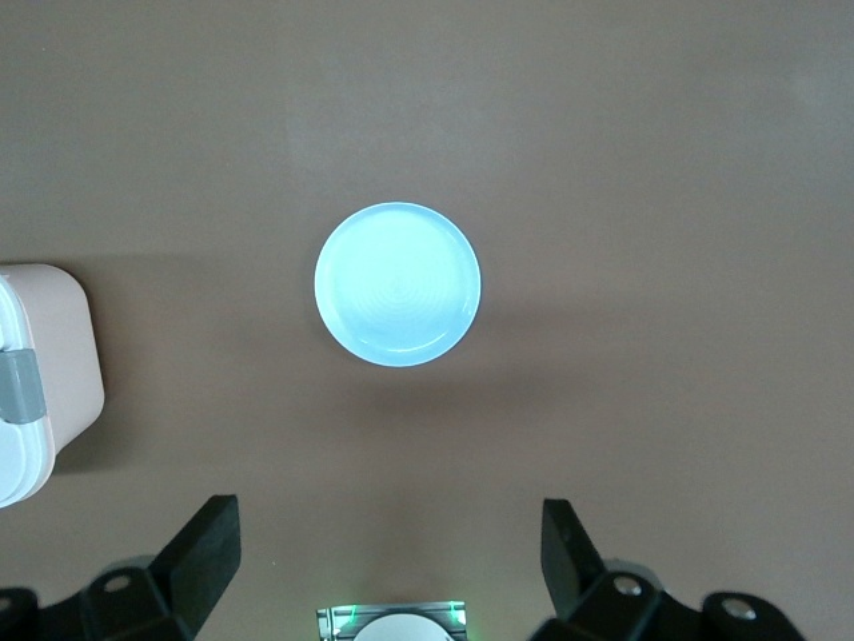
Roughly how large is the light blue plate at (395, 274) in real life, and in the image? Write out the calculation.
True size ~ 18.3 cm
Opposite edges: (315, 285), (479, 285)
Size in the image = 479 - 315 = 164 px
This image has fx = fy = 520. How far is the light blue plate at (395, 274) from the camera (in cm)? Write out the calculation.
Distance from the camera = focal length * true size / size in the image = 520 * 18.3 / 164 = 58.0 cm
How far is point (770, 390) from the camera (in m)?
0.634
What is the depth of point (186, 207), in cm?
56.7
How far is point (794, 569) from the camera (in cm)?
69.1
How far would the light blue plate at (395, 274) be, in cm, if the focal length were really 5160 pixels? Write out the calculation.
Distance from the camera = focal length * true size / size in the image = 5160 * 18.3 / 164 = 575.8 cm
